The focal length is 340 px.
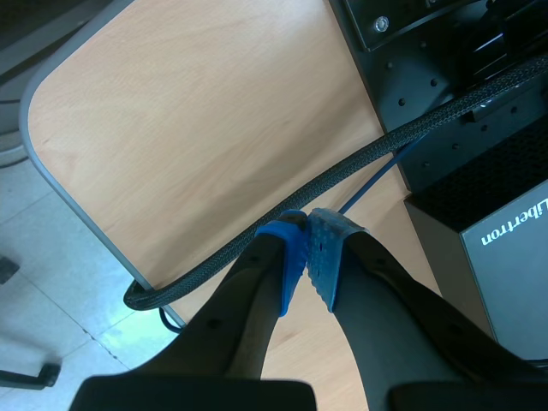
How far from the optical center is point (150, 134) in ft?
0.81

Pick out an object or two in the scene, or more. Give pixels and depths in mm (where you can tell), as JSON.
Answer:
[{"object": "black cable", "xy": [342, 171]}, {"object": "black box", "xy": [512, 265], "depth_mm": 255}]

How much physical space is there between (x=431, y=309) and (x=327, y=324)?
28.2 centimetres

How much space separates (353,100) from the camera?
0.27m

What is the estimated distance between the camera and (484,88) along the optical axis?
21.8 centimetres

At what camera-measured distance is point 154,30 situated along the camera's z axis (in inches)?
8.80

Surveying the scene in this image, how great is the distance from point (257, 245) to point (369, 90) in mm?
206

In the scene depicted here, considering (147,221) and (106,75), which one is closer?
(106,75)

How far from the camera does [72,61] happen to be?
0.22 meters

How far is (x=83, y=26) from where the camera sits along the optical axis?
21.6 cm

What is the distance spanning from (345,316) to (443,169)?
0.777 feet

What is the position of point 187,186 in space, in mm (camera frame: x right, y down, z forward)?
(-70, -20, 264)

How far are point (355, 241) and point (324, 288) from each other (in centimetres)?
2.6

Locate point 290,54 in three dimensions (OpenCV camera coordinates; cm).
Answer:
(1.0, -11.6, 24.6)

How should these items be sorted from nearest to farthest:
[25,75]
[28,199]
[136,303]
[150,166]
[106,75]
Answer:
[106,75] < [150,166] < [136,303] < [25,75] < [28,199]

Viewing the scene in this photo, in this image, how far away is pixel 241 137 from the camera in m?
0.26

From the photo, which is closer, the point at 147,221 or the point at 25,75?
the point at 147,221

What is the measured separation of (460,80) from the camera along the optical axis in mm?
269
